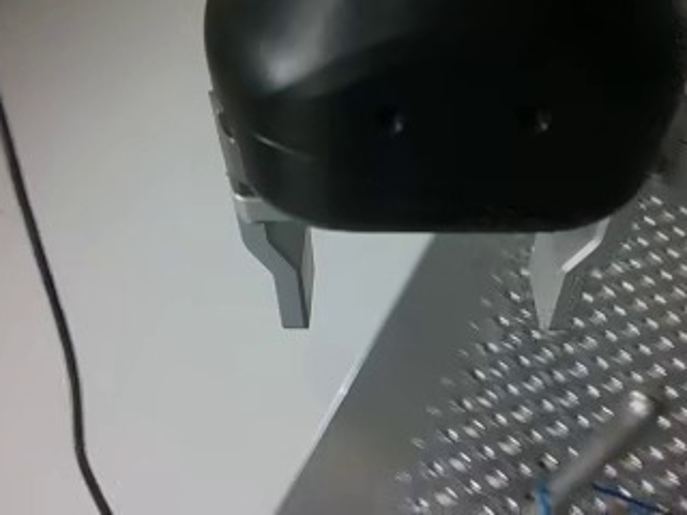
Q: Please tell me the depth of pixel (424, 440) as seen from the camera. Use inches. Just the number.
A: 13.3
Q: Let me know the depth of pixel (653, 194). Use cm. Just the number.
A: 44.3
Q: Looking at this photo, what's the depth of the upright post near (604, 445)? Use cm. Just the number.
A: 20.7
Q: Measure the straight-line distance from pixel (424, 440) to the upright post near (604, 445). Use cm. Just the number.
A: 14.2
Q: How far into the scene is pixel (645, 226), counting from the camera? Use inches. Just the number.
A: 16.8
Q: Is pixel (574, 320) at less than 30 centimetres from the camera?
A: No.
